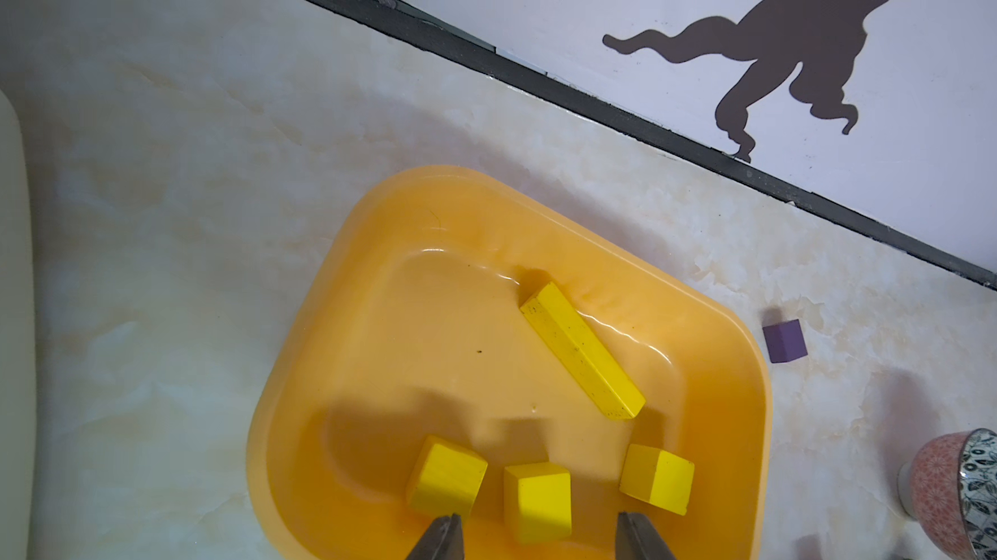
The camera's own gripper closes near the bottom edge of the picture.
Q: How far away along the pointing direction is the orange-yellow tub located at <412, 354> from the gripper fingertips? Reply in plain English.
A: 117 millimeters from the fingertips.
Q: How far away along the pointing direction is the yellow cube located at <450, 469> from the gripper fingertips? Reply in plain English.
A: 69 millimeters from the fingertips.
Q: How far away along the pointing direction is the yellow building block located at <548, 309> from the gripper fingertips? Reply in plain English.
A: 134 millimeters from the fingertips.
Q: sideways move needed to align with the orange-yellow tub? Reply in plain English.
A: Roughly 68 millimeters to the left for the orange-yellow tub.
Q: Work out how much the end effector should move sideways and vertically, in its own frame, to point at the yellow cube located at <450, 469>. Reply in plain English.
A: The sideways and vertical offset from the gripper's axis to the yellow cube located at <450, 469> is 41 millimeters to the left and 50 millimeters down.
